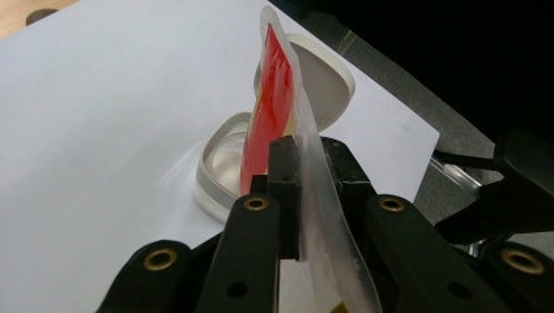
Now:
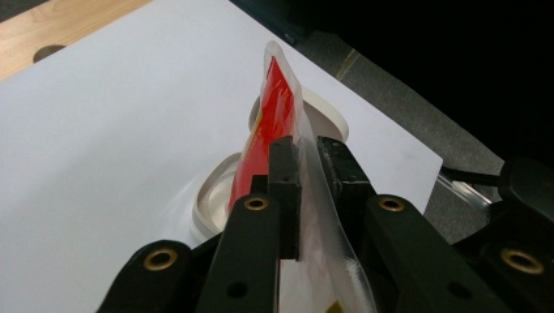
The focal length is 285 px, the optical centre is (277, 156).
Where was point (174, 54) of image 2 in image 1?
[173, 21]
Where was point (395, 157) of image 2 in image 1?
[393, 130]
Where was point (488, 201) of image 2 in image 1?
[478, 184]
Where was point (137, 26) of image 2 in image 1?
out of view
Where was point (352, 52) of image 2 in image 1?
[349, 34]
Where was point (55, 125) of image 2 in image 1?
[53, 90]
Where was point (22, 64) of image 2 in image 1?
[14, 27]
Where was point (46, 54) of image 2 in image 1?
[38, 17]
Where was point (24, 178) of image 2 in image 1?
[23, 141]
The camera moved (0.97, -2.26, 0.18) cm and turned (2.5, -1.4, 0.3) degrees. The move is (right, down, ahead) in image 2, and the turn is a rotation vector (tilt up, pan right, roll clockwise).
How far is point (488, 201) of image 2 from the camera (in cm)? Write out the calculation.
Match in image 1: (478, 184)
Lens distortion: small
Without the rotation = (478, 184) rotated by (-2.5, 1.4, -0.3) degrees = (490, 196)
Shift in y = 196 - 201 = -5 px, too small to triangulate
Estimated depth: about 123.3 cm
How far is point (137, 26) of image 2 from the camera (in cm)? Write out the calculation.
Match in image 1: out of view, so can't triangulate
Estimated depth: about 39.1 cm
